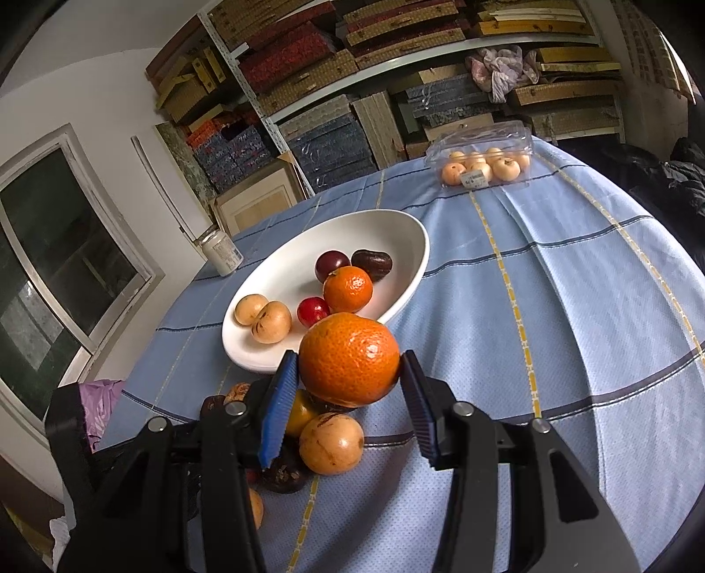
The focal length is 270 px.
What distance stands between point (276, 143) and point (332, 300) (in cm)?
134.6

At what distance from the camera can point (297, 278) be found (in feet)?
1.21

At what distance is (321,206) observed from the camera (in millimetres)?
576

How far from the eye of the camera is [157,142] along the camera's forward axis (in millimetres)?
1170

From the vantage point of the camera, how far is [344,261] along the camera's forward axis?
29.2 cm

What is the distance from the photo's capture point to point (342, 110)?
1.12m

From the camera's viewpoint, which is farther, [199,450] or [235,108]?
[235,108]

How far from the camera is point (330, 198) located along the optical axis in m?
0.59

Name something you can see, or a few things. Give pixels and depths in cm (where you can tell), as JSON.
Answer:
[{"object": "window", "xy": [61, 273]}, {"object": "mandarin", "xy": [349, 358], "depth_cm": 10.5}]

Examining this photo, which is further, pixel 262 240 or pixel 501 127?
pixel 262 240

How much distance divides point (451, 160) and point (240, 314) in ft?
1.30

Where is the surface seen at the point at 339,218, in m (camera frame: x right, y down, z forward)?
(-0.013, -0.105, 0.385)

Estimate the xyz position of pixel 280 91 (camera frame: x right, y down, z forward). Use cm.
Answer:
(-33.9, -98.3, 104.0)

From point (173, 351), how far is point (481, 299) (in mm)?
475

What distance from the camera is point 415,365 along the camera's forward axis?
0.10m

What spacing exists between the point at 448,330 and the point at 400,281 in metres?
0.08

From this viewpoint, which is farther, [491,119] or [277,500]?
[491,119]

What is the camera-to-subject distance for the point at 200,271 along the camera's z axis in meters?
0.65
